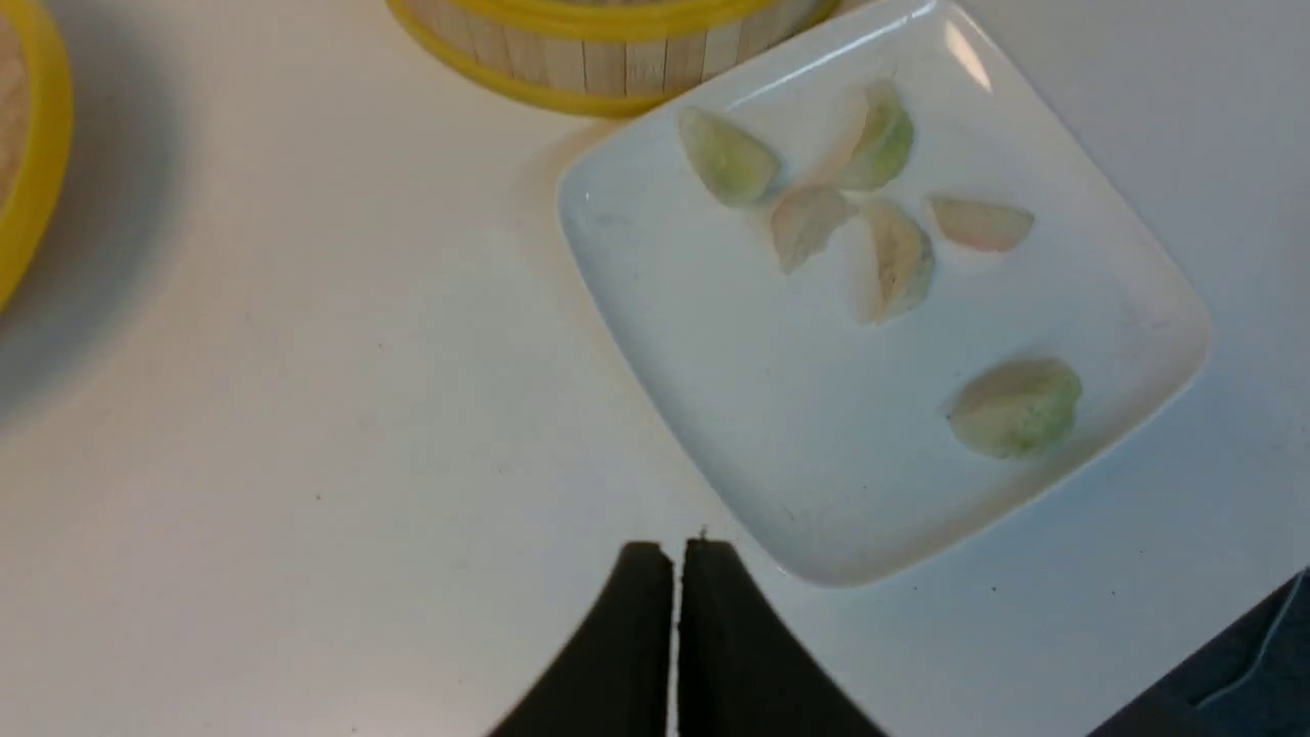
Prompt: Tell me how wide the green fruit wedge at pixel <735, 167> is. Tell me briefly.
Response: About 0.028 m.

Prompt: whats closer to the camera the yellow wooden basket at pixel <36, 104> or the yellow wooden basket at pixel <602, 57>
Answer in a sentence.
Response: The nearer one is the yellow wooden basket at pixel <36, 104>.

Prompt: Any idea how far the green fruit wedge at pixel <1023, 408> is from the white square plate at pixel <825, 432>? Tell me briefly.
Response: About 0.083 m.

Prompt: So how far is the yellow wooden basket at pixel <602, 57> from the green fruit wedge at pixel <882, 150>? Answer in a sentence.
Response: I get 0.135 m.

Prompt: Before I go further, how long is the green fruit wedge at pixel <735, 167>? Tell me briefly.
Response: Around 0.052 m, longest side.

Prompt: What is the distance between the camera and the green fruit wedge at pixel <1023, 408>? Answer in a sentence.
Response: That's 0.393 m.

